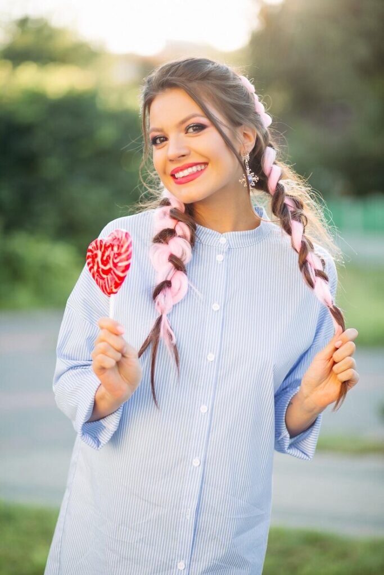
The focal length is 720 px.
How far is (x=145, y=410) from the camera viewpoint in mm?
2139

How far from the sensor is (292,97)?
702 inches

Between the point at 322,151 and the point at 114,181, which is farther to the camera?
the point at 322,151

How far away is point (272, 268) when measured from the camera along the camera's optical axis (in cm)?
229

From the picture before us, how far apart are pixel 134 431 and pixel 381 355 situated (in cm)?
768

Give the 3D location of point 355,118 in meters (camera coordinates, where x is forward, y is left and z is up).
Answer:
(17.53, -3.97, 4.11)

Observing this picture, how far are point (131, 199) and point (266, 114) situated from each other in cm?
1086

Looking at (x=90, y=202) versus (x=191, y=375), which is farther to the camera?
(x=90, y=202)

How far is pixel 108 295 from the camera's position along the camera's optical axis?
2061 millimetres

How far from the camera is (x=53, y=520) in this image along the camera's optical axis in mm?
4184

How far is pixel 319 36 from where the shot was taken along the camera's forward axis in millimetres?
15828

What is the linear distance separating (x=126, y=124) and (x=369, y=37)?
17.7ft

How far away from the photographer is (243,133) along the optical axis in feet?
7.60

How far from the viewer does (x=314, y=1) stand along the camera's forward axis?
51.3 ft

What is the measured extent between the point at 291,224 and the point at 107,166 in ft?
36.3

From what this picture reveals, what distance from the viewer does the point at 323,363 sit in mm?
2123

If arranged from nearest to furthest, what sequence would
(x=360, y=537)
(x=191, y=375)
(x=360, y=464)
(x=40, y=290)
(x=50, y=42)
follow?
(x=191, y=375) < (x=360, y=537) < (x=360, y=464) < (x=40, y=290) < (x=50, y=42)

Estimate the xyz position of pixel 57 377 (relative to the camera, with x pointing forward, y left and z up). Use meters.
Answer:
(2.19, 0.41, -0.27)

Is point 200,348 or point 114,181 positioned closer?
point 200,348

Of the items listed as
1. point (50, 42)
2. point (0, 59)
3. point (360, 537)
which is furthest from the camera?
point (50, 42)

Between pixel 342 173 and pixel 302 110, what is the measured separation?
2023mm

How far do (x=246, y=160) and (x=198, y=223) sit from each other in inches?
10.2

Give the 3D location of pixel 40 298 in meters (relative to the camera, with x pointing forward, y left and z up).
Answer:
(11.98, 2.51, -0.18)
